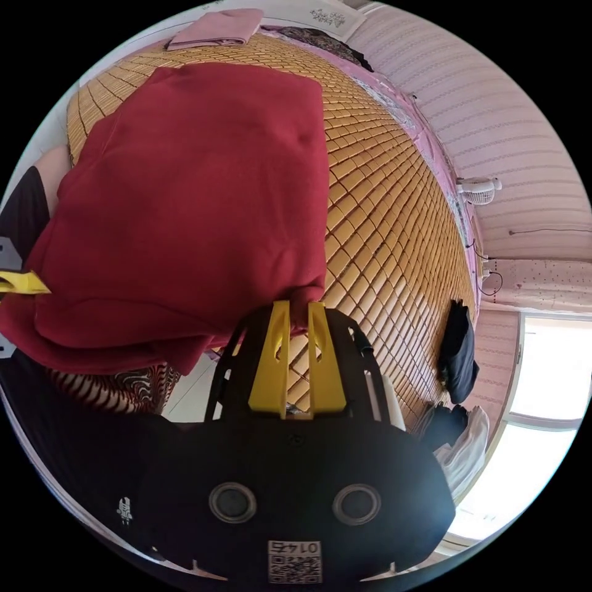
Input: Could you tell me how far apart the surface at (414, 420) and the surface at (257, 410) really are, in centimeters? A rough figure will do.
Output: 53cm
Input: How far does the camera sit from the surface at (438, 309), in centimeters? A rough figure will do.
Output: 35cm
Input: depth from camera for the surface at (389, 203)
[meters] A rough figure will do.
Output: 0.26m
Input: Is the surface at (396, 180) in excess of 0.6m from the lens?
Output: no
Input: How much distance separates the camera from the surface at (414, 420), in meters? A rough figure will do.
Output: 0.34m
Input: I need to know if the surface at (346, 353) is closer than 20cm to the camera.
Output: yes
